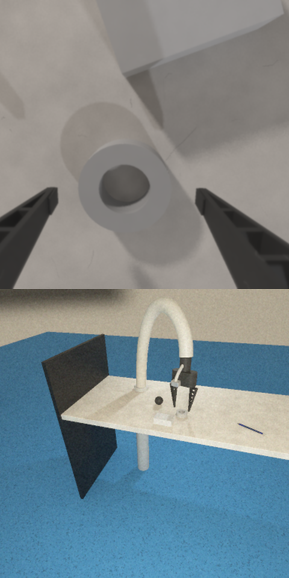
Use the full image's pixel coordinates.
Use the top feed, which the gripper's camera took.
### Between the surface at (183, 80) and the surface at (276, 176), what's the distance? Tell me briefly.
~9.0 centimetres

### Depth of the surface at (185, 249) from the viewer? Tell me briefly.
It's about 19.0 centimetres away.

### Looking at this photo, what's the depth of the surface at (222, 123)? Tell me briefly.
Around 17.4 centimetres.

